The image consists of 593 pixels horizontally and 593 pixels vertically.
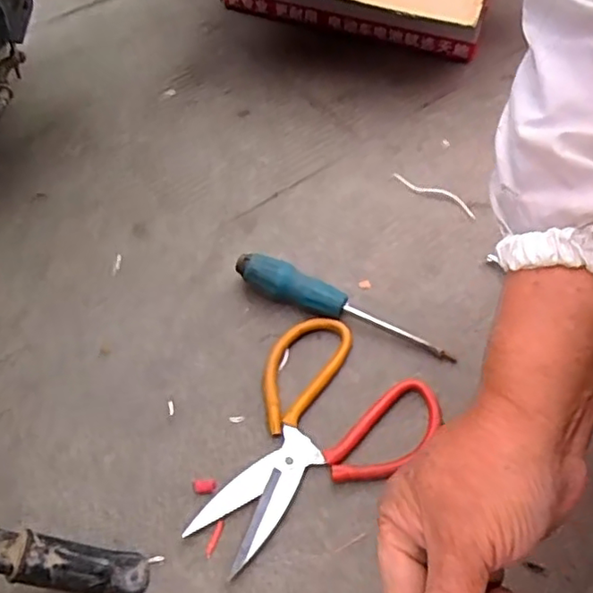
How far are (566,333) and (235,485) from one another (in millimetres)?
261

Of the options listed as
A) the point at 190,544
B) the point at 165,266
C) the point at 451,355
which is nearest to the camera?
the point at 190,544

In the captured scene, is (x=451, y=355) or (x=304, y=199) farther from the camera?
(x=304, y=199)

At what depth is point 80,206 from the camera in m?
0.576

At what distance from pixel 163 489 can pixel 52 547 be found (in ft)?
0.281

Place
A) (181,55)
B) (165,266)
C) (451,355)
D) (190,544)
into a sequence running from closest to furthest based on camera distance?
(190,544)
(451,355)
(165,266)
(181,55)

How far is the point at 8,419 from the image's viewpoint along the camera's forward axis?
1.511 feet

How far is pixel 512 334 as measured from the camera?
274mm

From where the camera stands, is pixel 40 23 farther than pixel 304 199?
Yes

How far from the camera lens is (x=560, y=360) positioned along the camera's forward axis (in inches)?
10.41

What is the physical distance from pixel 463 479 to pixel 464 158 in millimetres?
420

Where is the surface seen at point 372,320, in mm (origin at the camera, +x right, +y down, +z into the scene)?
(63, 20, 504)

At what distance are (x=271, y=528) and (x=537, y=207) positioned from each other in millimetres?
273

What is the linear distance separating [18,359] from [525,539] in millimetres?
399

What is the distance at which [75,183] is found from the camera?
0.589 m

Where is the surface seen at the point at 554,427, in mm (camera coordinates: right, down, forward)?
(111, 57, 264)

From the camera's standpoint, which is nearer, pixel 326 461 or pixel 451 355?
pixel 326 461

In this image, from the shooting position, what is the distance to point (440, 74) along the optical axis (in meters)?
0.678

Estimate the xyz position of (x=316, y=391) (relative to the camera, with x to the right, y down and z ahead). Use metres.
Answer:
(0.015, 0.073, 0.471)

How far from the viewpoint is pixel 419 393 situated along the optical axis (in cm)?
47.3

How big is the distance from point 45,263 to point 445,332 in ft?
1.163

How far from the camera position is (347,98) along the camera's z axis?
26.03 inches

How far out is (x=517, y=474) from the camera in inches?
10.02
